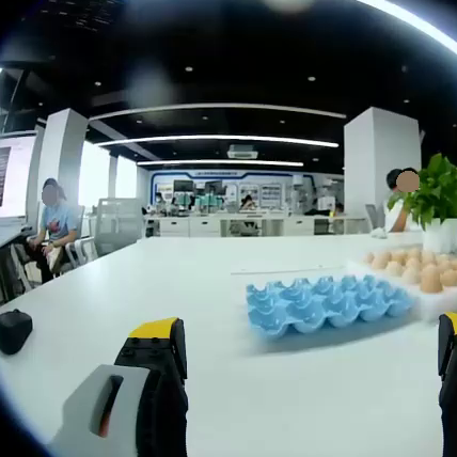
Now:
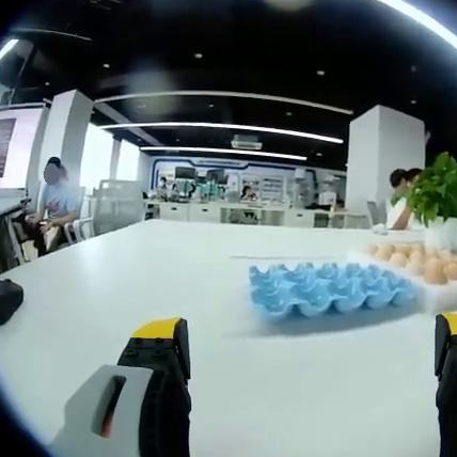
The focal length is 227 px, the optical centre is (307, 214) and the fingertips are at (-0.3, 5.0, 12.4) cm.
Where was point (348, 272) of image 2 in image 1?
[343, 286]
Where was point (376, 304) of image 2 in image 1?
[370, 318]
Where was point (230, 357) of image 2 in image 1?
[230, 375]
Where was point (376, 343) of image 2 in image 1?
[371, 356]
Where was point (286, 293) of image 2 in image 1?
[282, 311]
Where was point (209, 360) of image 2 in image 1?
[211, 379]
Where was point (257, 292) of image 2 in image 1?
[254, 311]
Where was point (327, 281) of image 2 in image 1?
[322, 297]
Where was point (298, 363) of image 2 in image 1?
[295, 379]
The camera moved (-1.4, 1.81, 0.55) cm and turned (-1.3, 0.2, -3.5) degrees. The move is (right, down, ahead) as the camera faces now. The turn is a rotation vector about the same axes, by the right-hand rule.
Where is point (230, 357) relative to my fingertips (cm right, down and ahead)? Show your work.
Match in image 1: (230, 375)
Lens distortion: too large to triangulate
Estimated depth: about 17.0 cm
Right of the camera: about -7.1 cm
Down from the camera: about 13.2 cm
Offset = (right, down, depth) - fingertips = (-7.1, 13.2, 17.0) - (-0.3, 5.0, 12.4) = (-6.8, 8.2, 4.6) cm
Between the fingers? no
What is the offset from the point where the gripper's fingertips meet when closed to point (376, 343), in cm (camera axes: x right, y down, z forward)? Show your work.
Match in image 1: (371, 356)
Lens distortion: too large to triangulate
Estimated depth: about 21.0 cm
Right of the camera: about 7.5 cm
Down from the camera: about 14.0 cm
Offset = (right, down, depth) - fingertips = (7.5, 14.0, 21.0) - (-0.3, 5.0, 12.4) = (7.8, 9.0, 8.6) cm
Between the fingers? no
